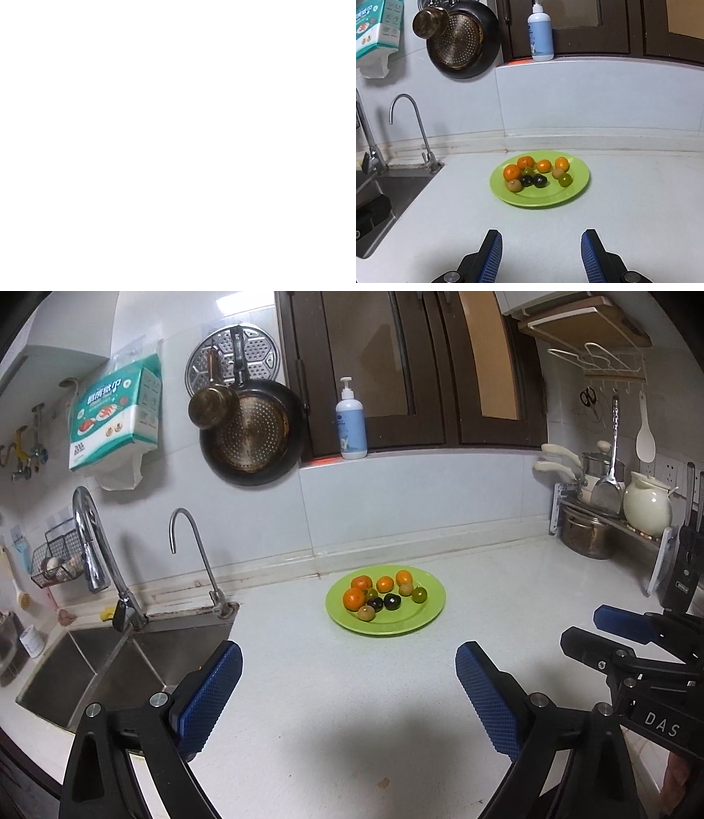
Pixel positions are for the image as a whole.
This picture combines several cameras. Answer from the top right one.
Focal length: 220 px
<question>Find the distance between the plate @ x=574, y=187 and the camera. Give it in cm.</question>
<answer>42</answer>
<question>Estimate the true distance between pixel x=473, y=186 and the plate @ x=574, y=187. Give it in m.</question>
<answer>0.23</answer>
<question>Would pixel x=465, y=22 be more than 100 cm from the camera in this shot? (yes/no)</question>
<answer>no</answer>
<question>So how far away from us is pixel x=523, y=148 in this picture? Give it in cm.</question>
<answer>63</answer>
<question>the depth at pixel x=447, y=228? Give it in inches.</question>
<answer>15</answer>
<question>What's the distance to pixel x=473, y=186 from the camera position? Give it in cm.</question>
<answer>49</answer>
